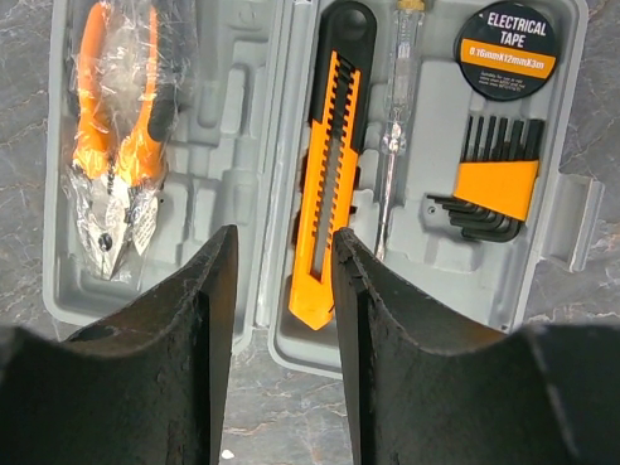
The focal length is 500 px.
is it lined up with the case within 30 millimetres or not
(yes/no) No.
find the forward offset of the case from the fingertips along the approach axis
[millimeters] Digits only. 93
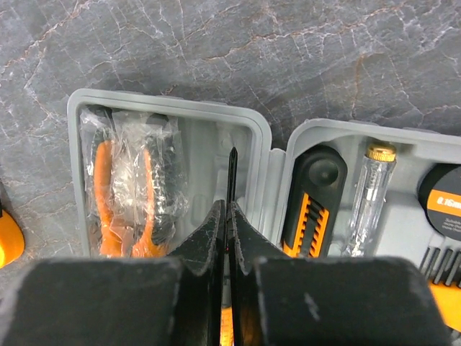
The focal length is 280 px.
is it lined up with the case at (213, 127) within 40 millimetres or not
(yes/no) Yes.
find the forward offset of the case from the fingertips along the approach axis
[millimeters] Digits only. 45
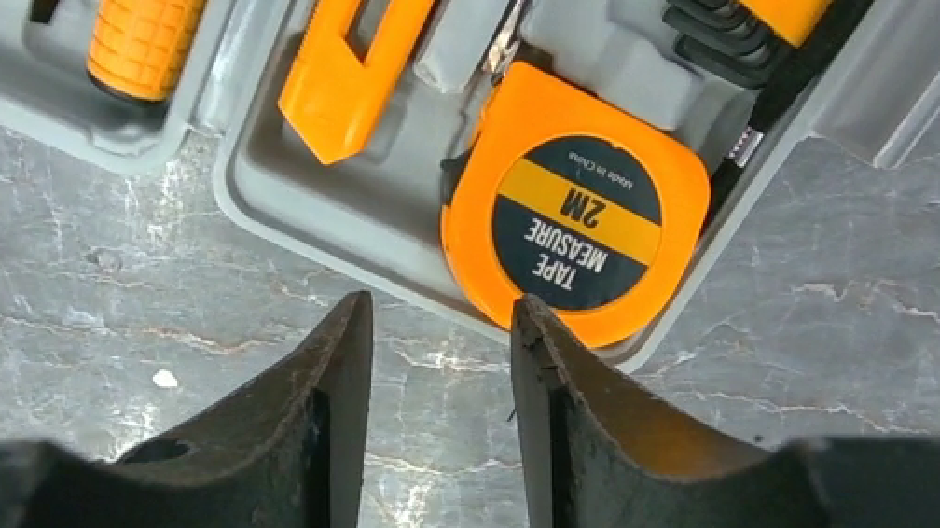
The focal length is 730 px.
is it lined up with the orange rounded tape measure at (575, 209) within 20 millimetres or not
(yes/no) No.
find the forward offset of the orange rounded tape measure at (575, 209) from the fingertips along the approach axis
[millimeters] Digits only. 25
